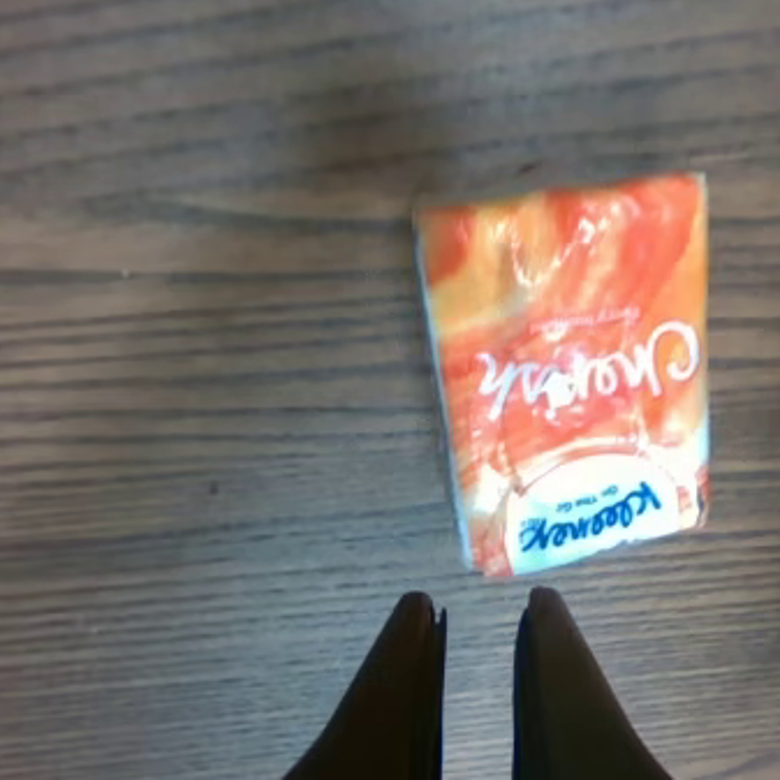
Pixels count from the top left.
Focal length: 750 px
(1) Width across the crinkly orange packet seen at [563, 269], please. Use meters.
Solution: About 0.050m.
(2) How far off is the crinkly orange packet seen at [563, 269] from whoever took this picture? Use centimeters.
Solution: About 13.2cm.
